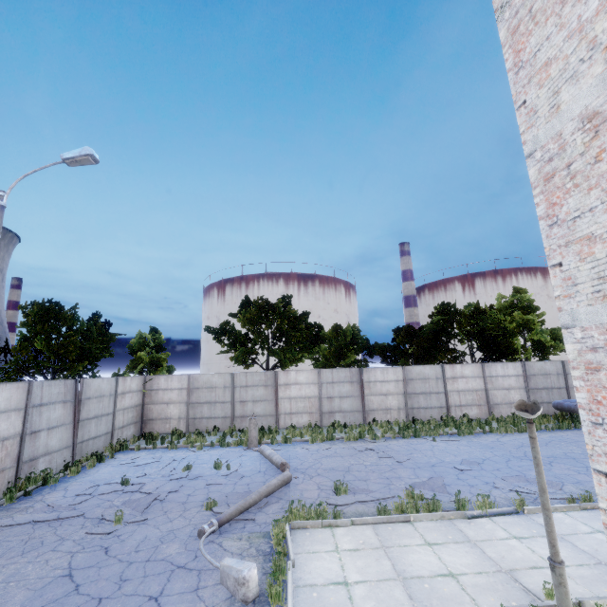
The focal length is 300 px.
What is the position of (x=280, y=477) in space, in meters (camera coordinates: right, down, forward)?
(-0.78, 5.83, 10.17)

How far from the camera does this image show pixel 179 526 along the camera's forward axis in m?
7.81

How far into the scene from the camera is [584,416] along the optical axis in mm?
5129

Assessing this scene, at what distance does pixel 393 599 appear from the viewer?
16.8 ft

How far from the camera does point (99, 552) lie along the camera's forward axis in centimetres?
681

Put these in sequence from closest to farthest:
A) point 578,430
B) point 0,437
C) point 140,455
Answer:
point 0,437
point 140,455
point 578,430

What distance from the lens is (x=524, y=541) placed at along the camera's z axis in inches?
262

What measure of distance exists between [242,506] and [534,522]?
738 cm

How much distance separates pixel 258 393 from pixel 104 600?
14.9 metres

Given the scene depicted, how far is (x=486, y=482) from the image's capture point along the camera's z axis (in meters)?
9.95

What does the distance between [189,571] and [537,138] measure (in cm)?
1097

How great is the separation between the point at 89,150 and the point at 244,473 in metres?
11.9

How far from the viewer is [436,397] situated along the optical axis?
20.8 meters

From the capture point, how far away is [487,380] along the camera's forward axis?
21203 millimetres

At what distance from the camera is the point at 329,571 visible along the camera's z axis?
5.90m

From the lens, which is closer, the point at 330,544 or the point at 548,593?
the point at 548,593

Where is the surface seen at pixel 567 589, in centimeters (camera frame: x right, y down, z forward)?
(334, 361, 383)

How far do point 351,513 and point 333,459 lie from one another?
16.1 feet

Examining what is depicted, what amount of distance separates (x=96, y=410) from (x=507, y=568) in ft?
55.2

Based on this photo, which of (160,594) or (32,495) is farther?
(32,495)

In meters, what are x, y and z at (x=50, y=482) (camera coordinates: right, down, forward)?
(-9.35, 6.61, 11.23)

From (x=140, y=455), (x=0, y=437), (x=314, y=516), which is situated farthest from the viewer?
(x=140, y=455)
